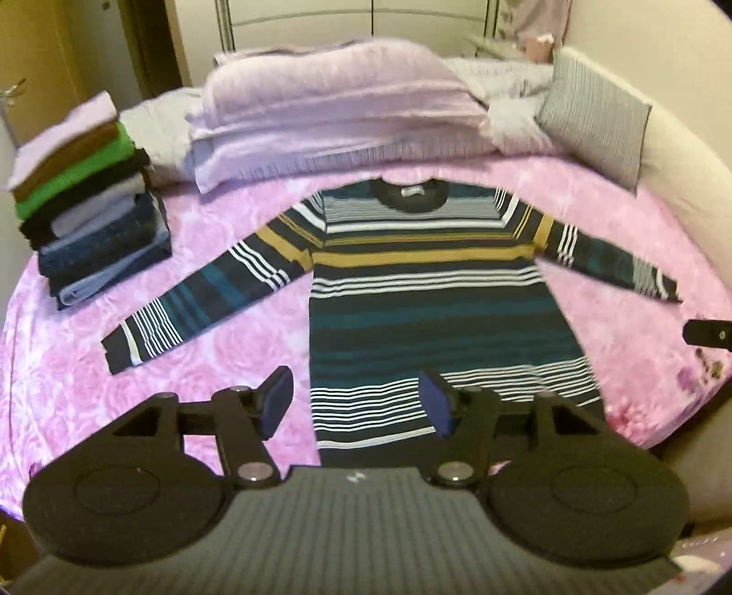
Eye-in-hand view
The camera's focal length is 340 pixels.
Less than 200 centimetres between the lens and the point at (163, 261)?
[1] Yes
[2] No
=> 1
Find out if the point at (612, 237) is farther than 40 centimetres from the camera
[1] Yes
[2] No
=> 1
Tell me the distance from the viewpoint to the point at (279, 323).
[1] 100 centimetres
[2] 181 centimetres
[3] 55 centimetres
=> 3
Which one is farther, camera-wise: the point at (316, 108) or the point at (107, 381)?
[1] the point at (107, 381)
[2] the point at (316, 108)
=> 2
What's the depth of the point at (514, 137) in this frame?
[1] 120 centimetres
[2] 56 centimetres
[3] 82 centimetres
=> 3
How far away from the viewer does the point at (279, 25) sit?
[1] 79 centimetres
[2] 290 centimetres
[3] 152 centimetres
=> 3
Let me check the distance from the point at (107, 381) to the point at (163, 261).
[1] 17 centimetres
[2] 29 centimetres
=> 2
